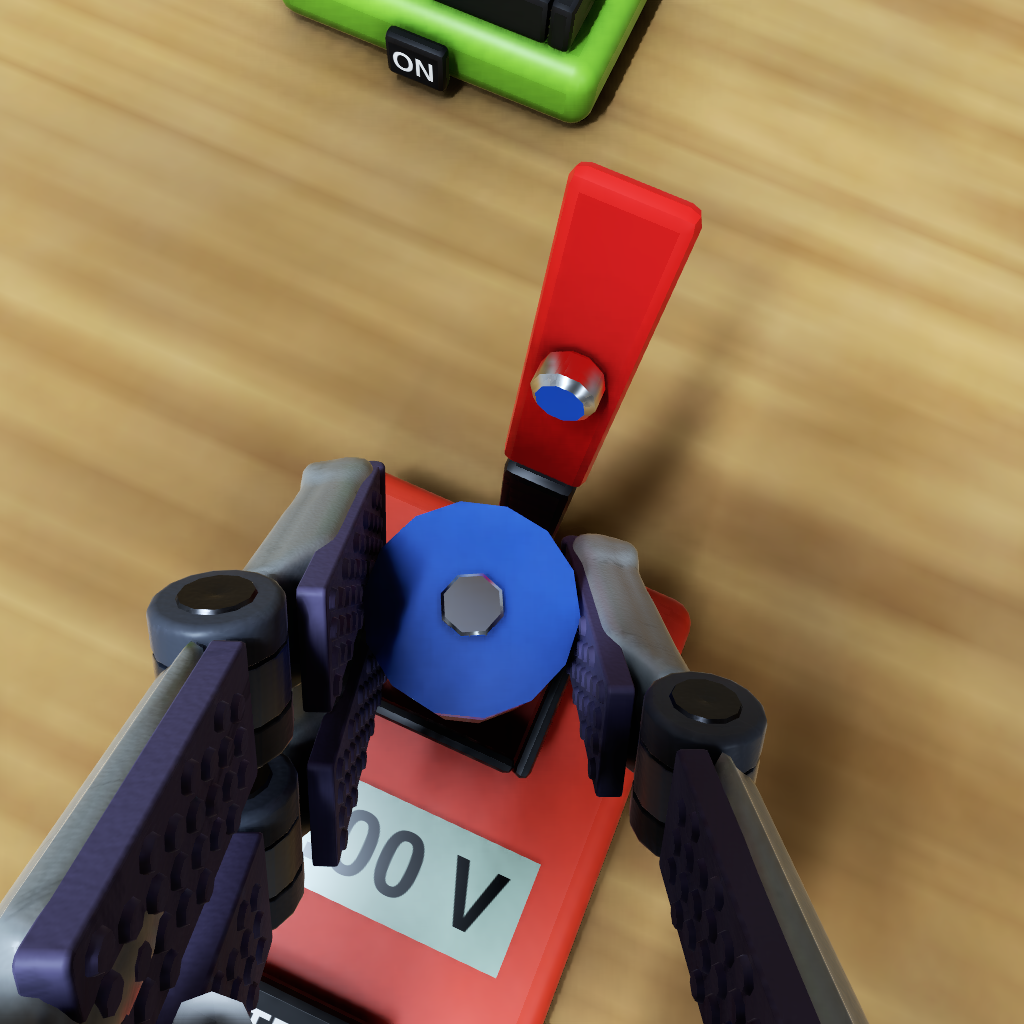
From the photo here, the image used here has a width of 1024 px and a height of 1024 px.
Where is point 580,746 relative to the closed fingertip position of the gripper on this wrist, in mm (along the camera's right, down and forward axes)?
(24, 39, 66)

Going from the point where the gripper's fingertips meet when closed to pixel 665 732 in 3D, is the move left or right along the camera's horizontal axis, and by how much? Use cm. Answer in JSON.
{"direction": "right", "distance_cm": 2.5}

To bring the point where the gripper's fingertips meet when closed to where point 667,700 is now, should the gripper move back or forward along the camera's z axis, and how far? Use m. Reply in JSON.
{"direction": "back", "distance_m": 0.033}

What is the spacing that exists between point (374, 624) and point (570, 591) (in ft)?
0.098

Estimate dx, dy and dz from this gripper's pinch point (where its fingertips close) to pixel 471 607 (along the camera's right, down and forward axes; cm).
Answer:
(0.1, -0.5, -1.2)

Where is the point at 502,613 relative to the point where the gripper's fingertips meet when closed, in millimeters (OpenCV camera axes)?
(5, -4, -12)

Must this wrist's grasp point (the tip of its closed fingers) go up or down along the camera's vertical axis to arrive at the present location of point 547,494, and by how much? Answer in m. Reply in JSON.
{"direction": "up", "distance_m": 0.022}

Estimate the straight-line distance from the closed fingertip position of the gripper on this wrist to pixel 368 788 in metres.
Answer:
0.081

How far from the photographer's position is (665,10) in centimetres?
29.9

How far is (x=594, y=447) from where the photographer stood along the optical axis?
131 millimetres

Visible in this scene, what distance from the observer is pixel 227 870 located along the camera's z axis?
8.8 cm

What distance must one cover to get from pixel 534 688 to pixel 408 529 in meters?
0.031

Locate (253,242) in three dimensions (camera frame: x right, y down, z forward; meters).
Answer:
(-0.085, -0.089, 0.263)

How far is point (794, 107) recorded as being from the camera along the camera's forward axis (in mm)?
290

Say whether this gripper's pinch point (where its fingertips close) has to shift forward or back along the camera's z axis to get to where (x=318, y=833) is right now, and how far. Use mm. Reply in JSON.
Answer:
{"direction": "back", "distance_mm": 22}

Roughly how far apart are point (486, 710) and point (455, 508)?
0.102 feet

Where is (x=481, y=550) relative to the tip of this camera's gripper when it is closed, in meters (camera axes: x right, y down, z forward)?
(0.002, -0.013, -0.008)

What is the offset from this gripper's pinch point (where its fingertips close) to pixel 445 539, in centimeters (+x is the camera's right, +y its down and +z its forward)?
(-0.4, -1.5, -0.8)

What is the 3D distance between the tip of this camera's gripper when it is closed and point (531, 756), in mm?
62

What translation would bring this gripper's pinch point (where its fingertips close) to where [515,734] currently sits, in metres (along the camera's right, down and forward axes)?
(0.008, 0.036, 0.065)
